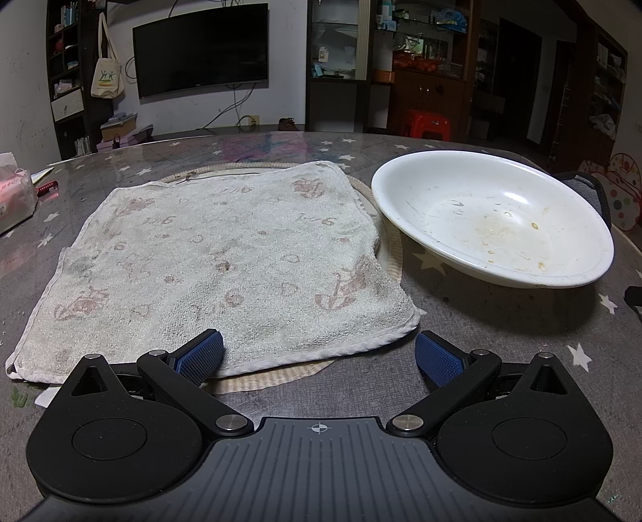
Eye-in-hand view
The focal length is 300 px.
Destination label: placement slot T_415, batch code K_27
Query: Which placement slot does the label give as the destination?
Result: The label gives placement slot T_415.
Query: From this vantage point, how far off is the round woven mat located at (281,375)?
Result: 0.141 m.
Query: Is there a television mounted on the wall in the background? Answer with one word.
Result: Yes
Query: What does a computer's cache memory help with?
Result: Faster access to frequently used data
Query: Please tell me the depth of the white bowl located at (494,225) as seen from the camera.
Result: 0.246 m.
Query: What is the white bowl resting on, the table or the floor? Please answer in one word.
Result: Table
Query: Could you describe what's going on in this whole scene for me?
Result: A black gripper with blue pads reaches over a grey, star-patterned tabletop that holds a pale printed cloth and a white bowl. Behind it is a living area with a dark television on the wall, tall shelving and cabinets, and a red stool.
